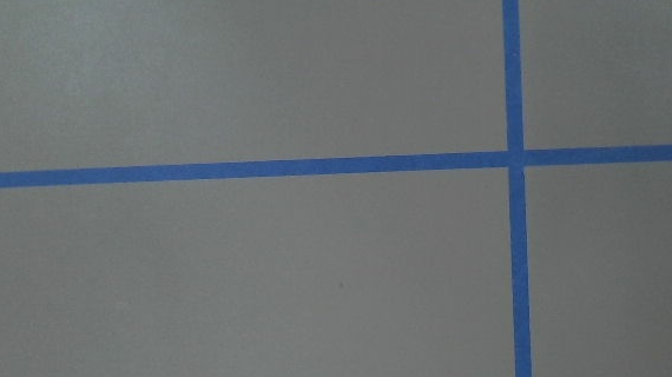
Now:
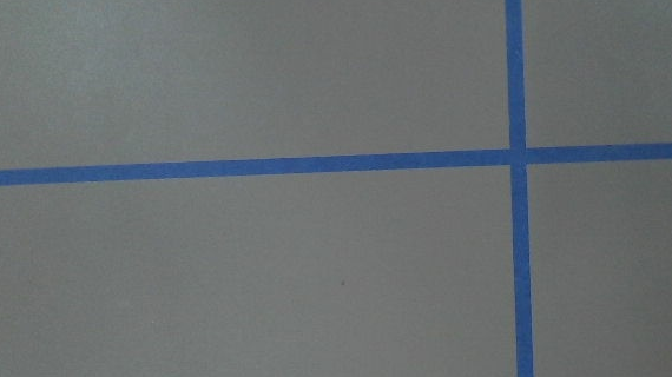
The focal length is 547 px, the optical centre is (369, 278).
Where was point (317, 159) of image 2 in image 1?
[315, 161]
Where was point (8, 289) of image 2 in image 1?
[7, 291]
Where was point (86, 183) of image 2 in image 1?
[85, 185]
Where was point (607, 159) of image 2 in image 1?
[605, 161]
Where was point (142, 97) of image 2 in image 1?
[140, 99]
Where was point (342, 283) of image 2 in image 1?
[340, 285]
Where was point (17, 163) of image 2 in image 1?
[15, 165]
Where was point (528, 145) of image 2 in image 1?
[526, 147]
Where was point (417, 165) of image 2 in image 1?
[415, 167]
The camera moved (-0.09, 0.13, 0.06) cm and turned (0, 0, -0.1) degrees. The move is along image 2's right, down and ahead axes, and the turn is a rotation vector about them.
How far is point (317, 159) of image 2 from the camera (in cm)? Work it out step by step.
Same point in image 1: (315, 161)
Lens distortion: small
With the camera's turn undone = (315, 161) rotated by (0, 0, 0.1) degrees = (315, 161)
Shift in x = 315 − 317 = -2 px, too small to triangulate
Estimated depth ≈ 34.6 cm
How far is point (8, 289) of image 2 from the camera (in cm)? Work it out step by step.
Same point in image 1: (7, 291)
Lens distortion: small
With the camera's turn undone = (7, 291) rotated by (0, 0, 0.1) degrees = (7, 290)
Shift in x = 7 − 8 = -1 px, too small to triangulate
Estimated depth ≈ 35.5 cm
